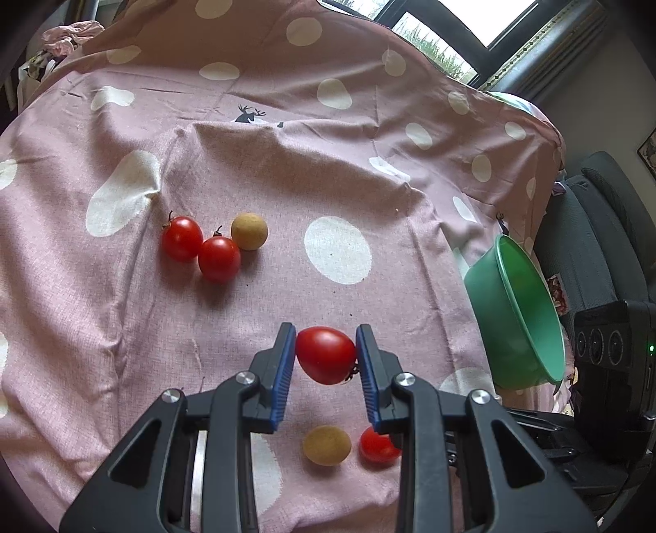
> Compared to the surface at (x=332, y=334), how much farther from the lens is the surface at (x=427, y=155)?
0.324 m
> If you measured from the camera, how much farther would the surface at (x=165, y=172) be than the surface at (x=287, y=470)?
0.026 m
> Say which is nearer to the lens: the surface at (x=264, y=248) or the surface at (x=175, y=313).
The surface at (x=175, y=313)
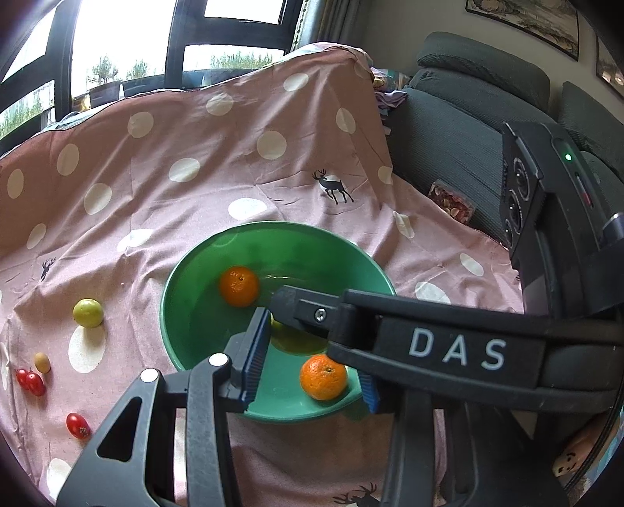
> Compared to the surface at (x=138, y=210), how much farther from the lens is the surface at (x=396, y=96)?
0.287 m
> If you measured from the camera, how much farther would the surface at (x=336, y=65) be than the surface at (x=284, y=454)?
0.322 m
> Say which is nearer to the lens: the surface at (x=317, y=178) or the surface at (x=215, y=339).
The surface at (x=215, y=339)
